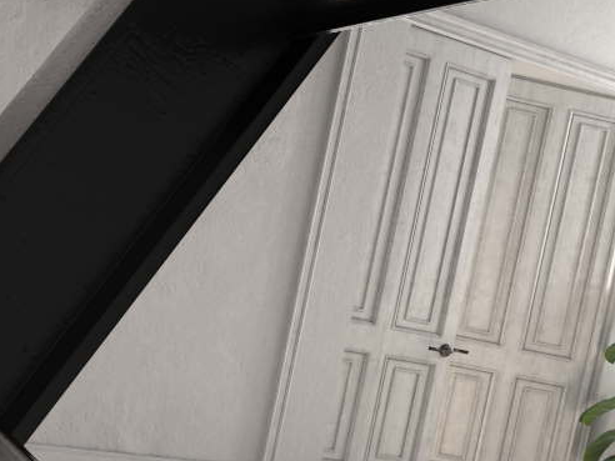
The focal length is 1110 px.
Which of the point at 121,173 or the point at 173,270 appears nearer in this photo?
the point at 121,173

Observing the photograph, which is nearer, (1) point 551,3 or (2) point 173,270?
(2) point 173,270

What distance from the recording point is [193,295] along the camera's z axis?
19.7 ft

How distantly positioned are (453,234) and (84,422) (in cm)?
253

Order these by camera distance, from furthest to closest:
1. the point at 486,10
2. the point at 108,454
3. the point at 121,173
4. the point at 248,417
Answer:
the point at 486,10, the point at 248,417, the point at 108,454, the point at 121,173

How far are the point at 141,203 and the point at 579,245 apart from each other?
23.5 feet

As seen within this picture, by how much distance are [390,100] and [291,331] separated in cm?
146

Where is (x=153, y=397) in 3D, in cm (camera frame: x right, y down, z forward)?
(-84, 91, 593)

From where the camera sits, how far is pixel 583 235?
292 inches

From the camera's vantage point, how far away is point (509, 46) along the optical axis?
689cm

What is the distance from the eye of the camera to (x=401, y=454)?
266 inches

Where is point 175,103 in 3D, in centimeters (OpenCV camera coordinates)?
(-6, -6, 49)

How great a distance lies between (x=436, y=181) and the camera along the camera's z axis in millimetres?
6758

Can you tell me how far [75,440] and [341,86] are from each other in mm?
2451

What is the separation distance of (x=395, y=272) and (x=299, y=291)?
0.68m

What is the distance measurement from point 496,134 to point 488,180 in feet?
0.94

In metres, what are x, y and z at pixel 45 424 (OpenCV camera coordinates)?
(-1.36, 1.00, 5.66)

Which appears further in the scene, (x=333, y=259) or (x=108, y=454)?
(x=333, y=259)

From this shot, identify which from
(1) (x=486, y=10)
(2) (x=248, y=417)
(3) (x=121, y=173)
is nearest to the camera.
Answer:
(3) (x=121, y=173)

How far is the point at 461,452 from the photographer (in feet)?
24.0

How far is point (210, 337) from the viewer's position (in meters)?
6.07

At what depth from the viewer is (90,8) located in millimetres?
521

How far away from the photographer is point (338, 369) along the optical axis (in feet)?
21.2
